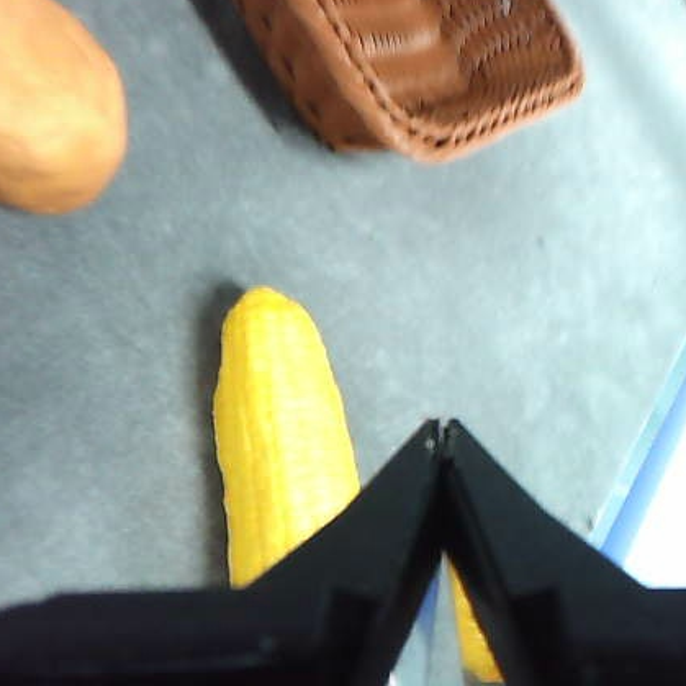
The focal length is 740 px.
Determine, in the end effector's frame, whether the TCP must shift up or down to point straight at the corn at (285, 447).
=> down
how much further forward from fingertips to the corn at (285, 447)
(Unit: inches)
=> 3.4 in
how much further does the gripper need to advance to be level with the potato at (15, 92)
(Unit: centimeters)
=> 8.6 cm
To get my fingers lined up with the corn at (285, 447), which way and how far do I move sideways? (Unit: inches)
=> left 1.9 in
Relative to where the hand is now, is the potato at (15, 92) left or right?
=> left
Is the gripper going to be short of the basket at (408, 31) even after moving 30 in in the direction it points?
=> no
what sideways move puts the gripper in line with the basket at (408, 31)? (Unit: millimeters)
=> left 18 mm
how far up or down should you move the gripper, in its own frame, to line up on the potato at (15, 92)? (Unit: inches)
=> up 2.1 in
